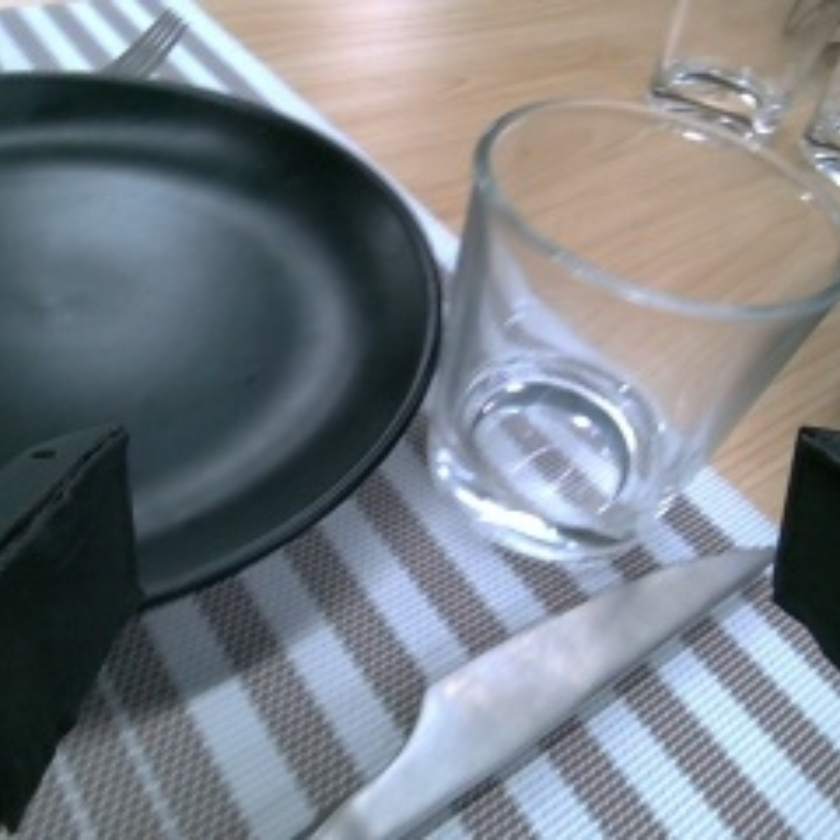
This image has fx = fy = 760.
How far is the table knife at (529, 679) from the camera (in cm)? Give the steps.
Physical size ~ 1.9 cm
Edges: (504, 643), (561, 723)
Size in the image = sqrt((561 - 504)**2 + (723 - 643)**2) = 98 px
Distance from the camera = focal length * physical size / size in the image = 760 * 1.9 / 98 = 14.7 cm
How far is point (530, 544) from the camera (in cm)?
18.0
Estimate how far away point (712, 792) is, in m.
0.15
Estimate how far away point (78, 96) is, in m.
0.26
